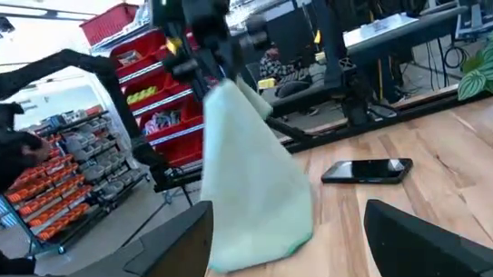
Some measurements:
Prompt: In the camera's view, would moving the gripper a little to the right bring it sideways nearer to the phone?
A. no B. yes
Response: B.

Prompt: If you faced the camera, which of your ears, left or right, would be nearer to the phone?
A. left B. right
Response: A.

